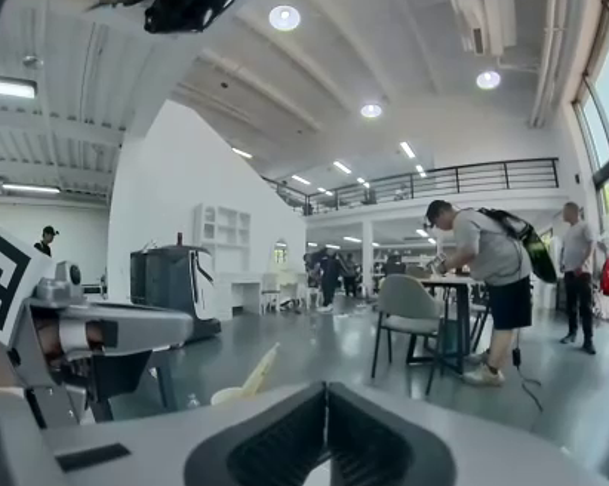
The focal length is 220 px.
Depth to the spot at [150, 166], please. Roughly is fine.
about 2.9 meters
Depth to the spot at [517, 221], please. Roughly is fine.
about 1.2 meters
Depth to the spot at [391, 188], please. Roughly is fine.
about 6.6 meters
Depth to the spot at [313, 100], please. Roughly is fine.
about 6.7 meters
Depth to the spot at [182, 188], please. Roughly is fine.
about 3.4 meters
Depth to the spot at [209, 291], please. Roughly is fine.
about 2.4 meters
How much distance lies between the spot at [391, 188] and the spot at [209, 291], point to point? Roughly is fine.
about 6.1 meters
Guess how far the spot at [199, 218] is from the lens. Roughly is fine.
about 3.5 meters
